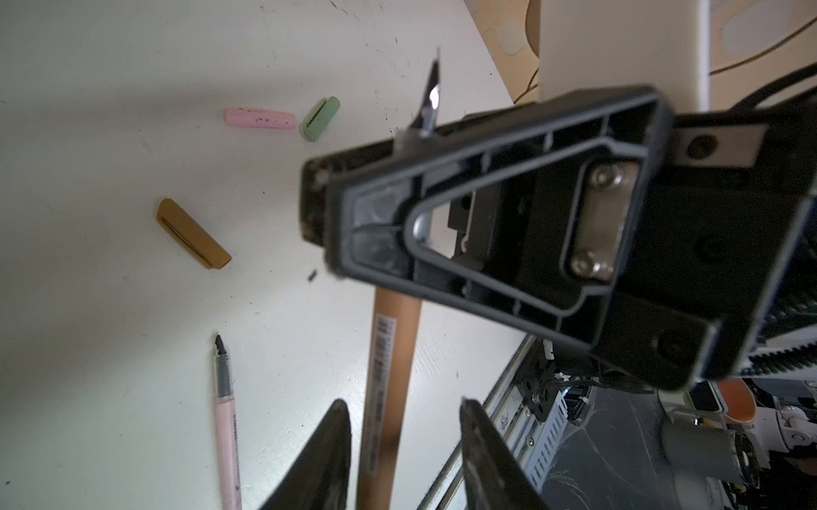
Q: If this photo were flipped vertically, top to bottom, would the brown pen at (391, 352) be on the right or left side of the pink pen at (227, 415)?
a. right b. left
A: a
Q: After a vertical flip of this frame, where would the pink pen at (227, 415) appear: right or left?
a. left b. right
A: a
Q: If the brown cap at (192, 233) were pushed sideways toward the image's nearest edge, would it go left or right?
a. right b. left
A: b
Q: Pushing the brown pen at (391, 352) away from the brown cap at (192, 233): left or right, camera view?
a. right b. left
A: a
Q: Which direction should the pink pen at (227, 415) be pushed, away from the camera or toward the camera, so it ends up the same distance from the lens as the brown pen at (391, 352)?
a. away from the camera b. toward the camera
A: b
